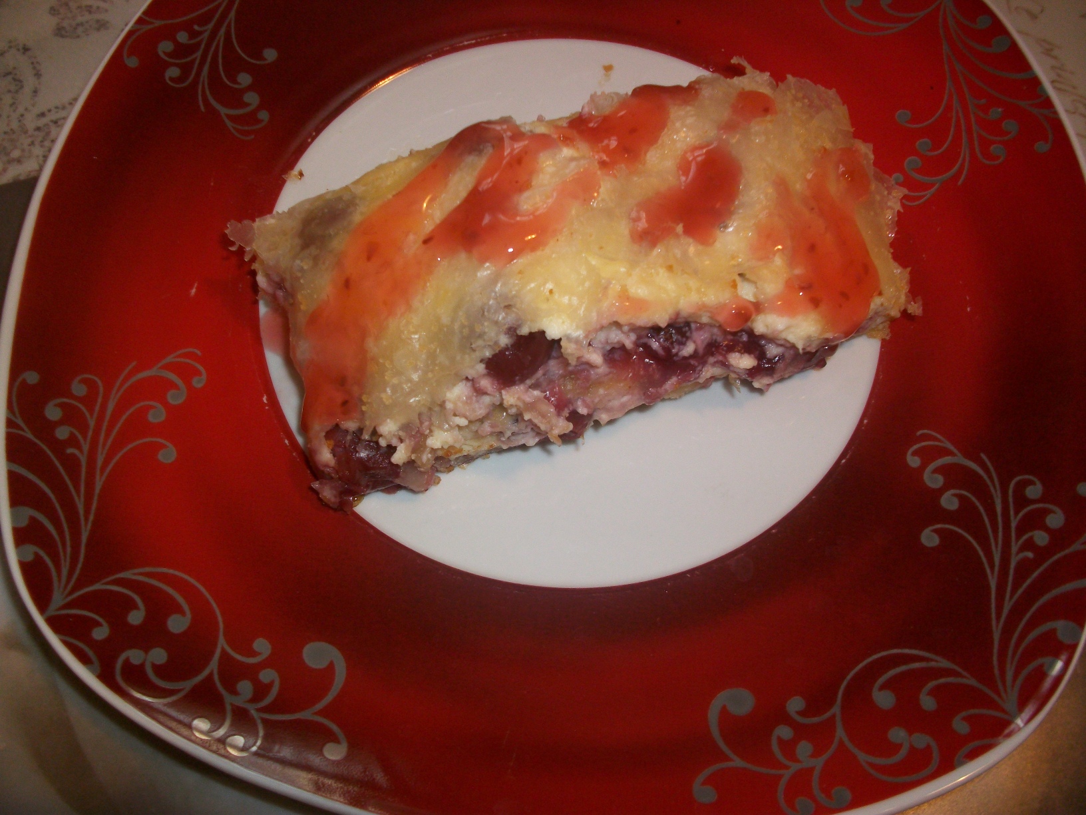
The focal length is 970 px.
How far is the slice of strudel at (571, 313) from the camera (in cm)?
22.3
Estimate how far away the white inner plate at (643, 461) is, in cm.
24.6
